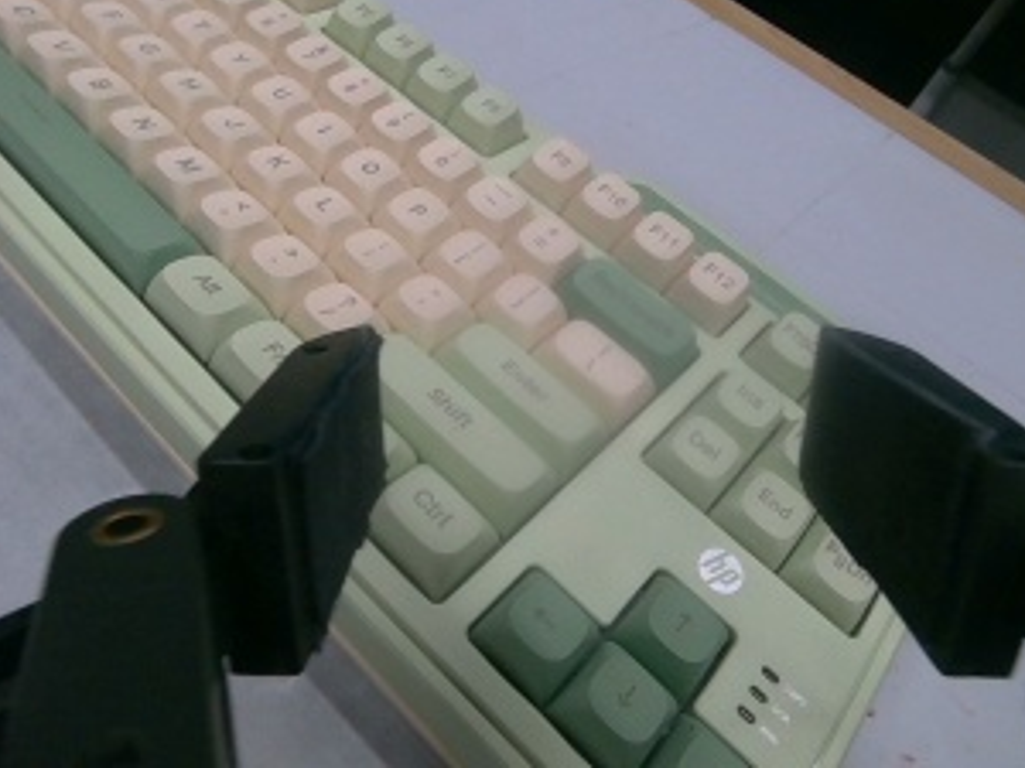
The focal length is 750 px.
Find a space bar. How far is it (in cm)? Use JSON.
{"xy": [121, 220], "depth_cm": 16.6}
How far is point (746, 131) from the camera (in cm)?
34.3
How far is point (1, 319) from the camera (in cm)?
17.3
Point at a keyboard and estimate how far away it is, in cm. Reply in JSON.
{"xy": [251, 179], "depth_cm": 18.7}
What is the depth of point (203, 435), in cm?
14.7
